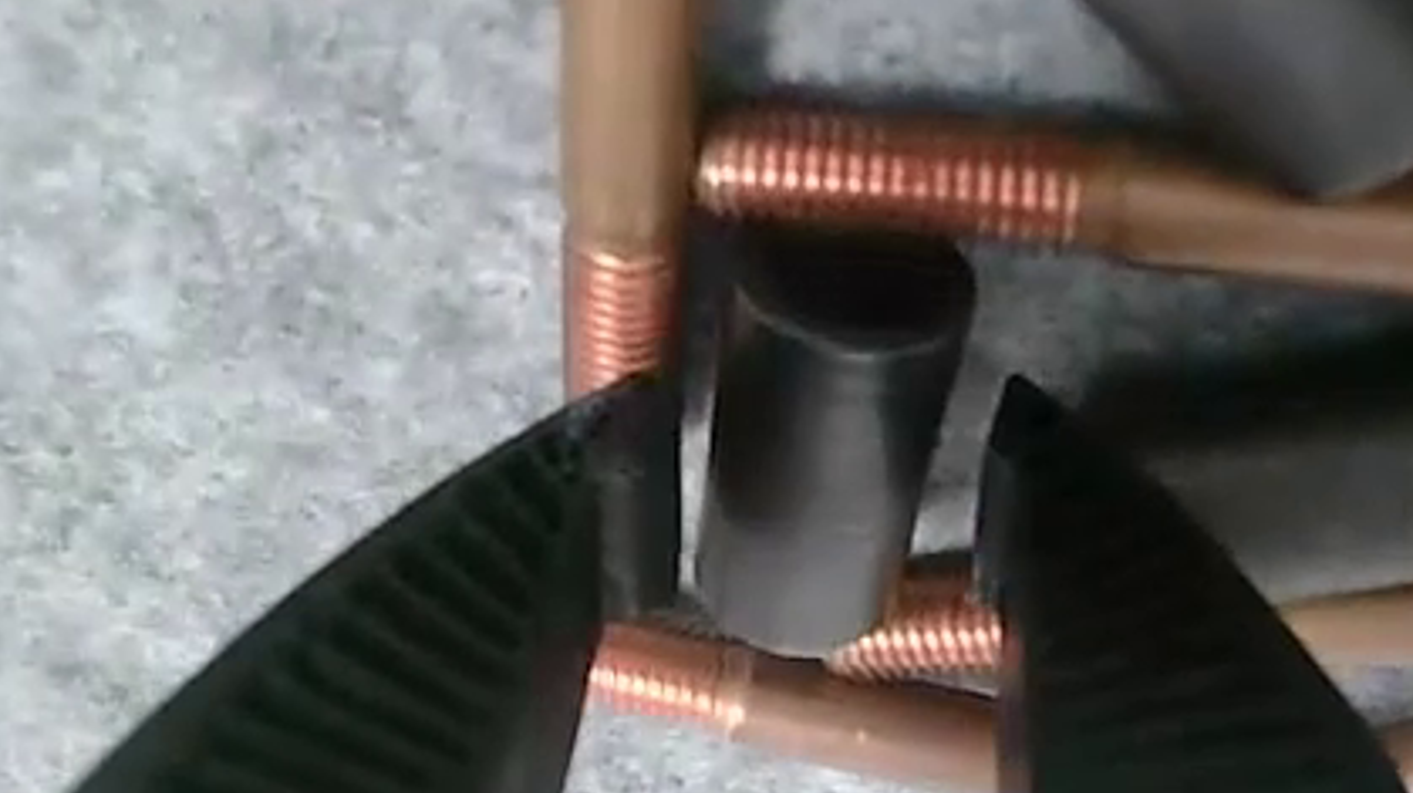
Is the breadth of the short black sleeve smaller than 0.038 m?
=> Yes
